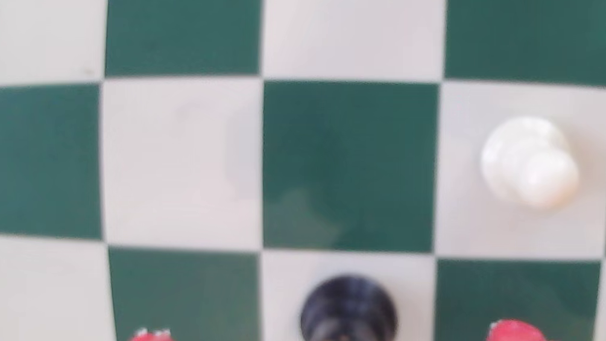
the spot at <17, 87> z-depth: 161 millimetres
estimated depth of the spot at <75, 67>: 159 millimetres
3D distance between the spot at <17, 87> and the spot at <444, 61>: 99 millimetres
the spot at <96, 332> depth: 168 millimetres
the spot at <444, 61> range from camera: 149 millimetres
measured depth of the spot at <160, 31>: 155 millimetres
